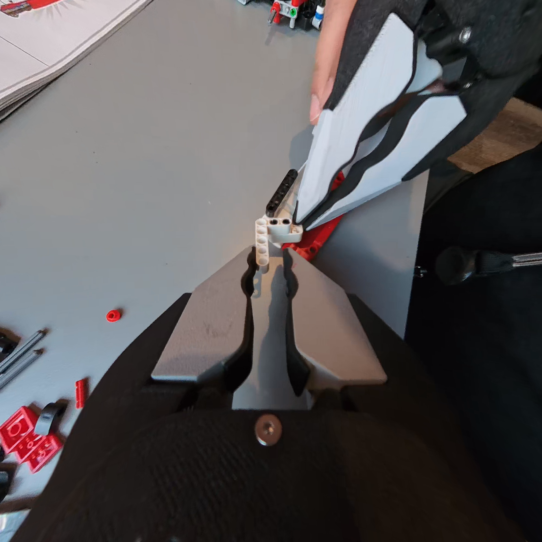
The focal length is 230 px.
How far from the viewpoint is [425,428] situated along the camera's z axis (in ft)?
0.176

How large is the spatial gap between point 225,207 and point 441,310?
0.186 meters

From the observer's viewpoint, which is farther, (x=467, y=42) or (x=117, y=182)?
(x=117, y=182)

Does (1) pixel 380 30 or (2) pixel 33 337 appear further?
(2) pixel 33 337

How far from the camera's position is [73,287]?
15.3 cm

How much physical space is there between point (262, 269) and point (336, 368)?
0.261 feet

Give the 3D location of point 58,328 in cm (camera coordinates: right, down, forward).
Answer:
(-13.7, 3.7, 14.6)

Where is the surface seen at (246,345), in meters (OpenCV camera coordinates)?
(-0.008, 0.024, 0.074)

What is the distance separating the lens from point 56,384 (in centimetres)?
13.9

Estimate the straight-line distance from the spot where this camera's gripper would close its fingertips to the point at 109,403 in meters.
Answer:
0.114

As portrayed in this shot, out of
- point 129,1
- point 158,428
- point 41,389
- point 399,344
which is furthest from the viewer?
point 129,1

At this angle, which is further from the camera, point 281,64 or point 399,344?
point 281,64

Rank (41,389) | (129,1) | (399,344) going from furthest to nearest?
(129,1) → (41,389) → (399,344)

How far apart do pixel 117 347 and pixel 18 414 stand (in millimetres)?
59

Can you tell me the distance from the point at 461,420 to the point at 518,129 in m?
1.724

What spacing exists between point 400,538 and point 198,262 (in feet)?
0.516

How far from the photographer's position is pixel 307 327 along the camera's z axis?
0.079 metres

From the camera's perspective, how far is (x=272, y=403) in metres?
0.150

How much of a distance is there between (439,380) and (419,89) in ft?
0.644

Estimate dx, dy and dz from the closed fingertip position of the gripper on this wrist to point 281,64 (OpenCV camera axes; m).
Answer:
(0.010, -0.181, 0.064)

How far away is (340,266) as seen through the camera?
0.583 ft

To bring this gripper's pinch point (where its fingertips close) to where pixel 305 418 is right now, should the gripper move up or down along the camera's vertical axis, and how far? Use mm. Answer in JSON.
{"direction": "down", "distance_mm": 48}

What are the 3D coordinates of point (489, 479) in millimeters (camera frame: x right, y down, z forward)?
(151, 145, 158)

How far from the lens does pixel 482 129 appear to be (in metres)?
0.123

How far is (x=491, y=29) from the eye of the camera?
0.098 m

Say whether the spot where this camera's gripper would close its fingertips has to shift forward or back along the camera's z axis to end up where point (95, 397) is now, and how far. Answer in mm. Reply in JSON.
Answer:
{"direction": "back", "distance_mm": 93}

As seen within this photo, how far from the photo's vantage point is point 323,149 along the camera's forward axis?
0.406 feet
